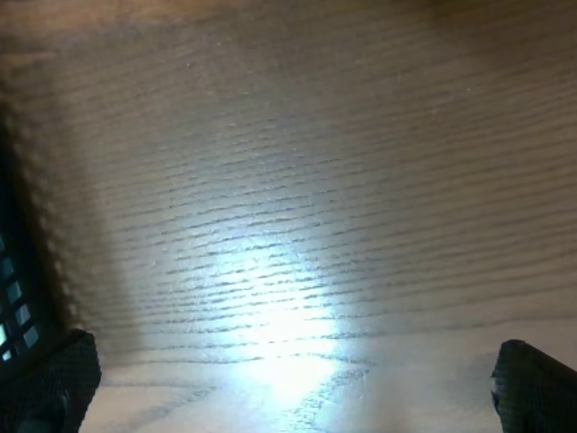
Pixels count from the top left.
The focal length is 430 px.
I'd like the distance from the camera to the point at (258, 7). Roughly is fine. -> 17 cm.
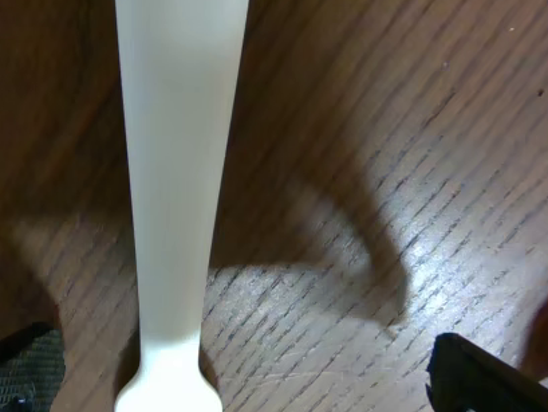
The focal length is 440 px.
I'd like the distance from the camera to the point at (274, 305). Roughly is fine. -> 10 cm.
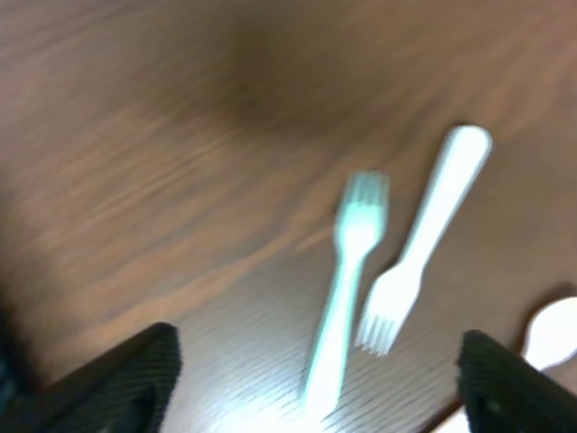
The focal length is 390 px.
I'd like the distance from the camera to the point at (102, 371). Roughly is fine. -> 8 cm.
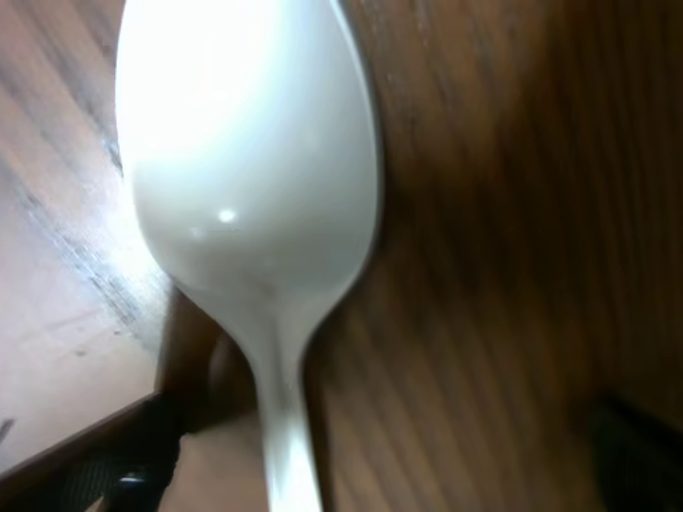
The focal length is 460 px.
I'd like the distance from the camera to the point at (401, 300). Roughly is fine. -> 8 cm.
